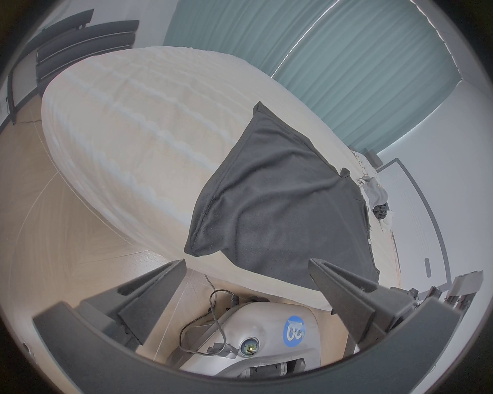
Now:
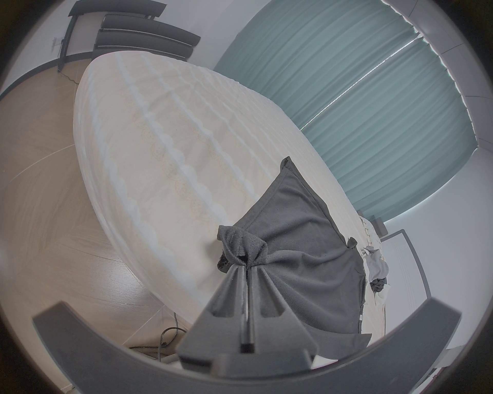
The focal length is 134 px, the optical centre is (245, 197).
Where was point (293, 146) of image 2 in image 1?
[263, 91]
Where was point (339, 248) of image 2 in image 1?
[332, 178]
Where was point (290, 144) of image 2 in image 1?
[259, 91]
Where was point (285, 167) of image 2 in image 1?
[258, 111]
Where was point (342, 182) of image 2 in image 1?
[327, 120]
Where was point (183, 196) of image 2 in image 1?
[167, 154]
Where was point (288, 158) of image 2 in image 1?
[259, 103]
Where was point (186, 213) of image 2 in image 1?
[172, 166]
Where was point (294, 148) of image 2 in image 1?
[265, 93]
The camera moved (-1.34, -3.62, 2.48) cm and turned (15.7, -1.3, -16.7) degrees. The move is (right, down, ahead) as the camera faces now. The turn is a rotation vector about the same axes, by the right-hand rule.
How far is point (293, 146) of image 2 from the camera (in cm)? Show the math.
In image 1: (263, 91)
Lens distortion: too large to triangulate
Depth ≈ 56.4 cm
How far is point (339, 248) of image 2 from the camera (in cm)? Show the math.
In image 1: (332, 178)
Lens distortion: too large to triangulate
Depth ≈ 32.8 cm
